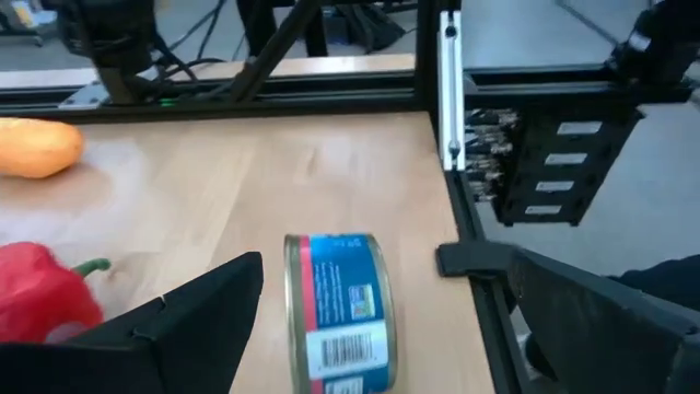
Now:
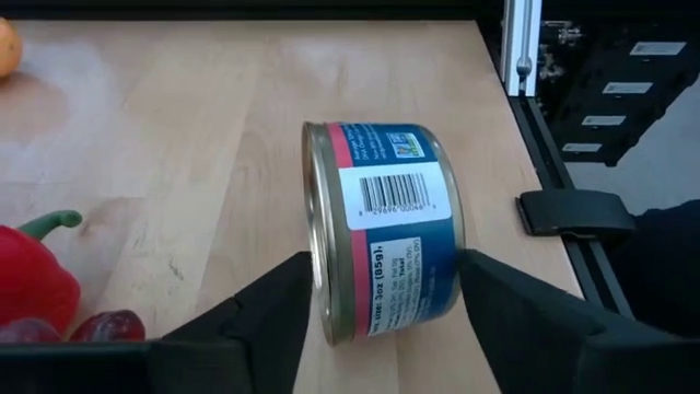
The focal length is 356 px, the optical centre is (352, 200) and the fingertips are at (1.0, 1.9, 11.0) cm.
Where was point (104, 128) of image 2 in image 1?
[134, 202]
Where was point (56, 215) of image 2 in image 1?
[94, 261]
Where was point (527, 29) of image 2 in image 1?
[454, 120]
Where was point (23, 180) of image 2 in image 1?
[74, 239]
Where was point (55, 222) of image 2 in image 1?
[93, 266]
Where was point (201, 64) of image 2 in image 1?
[209, 153]
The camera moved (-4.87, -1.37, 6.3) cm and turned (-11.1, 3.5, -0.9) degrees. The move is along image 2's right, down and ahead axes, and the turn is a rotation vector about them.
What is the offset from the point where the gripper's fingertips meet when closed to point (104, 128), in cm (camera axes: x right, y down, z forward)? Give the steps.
In image 1: (134, 202)
Lens distortion: small
Without the rotation = (134, 202) rotated by (11.1, -3.5, 0.9) degrees = (99, 127)
Parallax in x = 99 - 104 = -5 px, too small to triangulate
Depth by eye ≈ 24.2 cm
Right of the camera ≈ -17.1 cm
Down from the camera ≈ -5.0 cm
Offset = (right, down, depth) - fingertips = (-17.1, -5.0, 24.2) - (1.0, 1.9, 11.0) = (-18.1, -6.9, 13.2) cm
Between the fingers? no
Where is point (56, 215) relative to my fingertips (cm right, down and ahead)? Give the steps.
In image 1: (94, 261)
Lens distortion: small
Without the rotation = (94, 261) rotated by (11.1, -3.5, 0.9) degrees = (63, 188)
Parallax in y = 188 - 215 = -27 px
Pixels from centre = 188 - 200 = -12 px
Depth = (focal length · move down - pixels from centre · move ahead) / parallax = (356 · (-1.37) - (-12) · 6.3) / (-27) = (-487.72 - (-75.6)) / (-27) = -412.12 / (-27) = 15.3 cm
Right of the camera ≈ -12.9 cm
Down from the camera ≈ 0.6 cm
Offset = (right, down, depth) - fingertips = (-12.9, 0.6, 15.3) - (1.0, 1.9, 11.0) = (-13.9, -1.3, 4.3) cm
Between the fingers? no
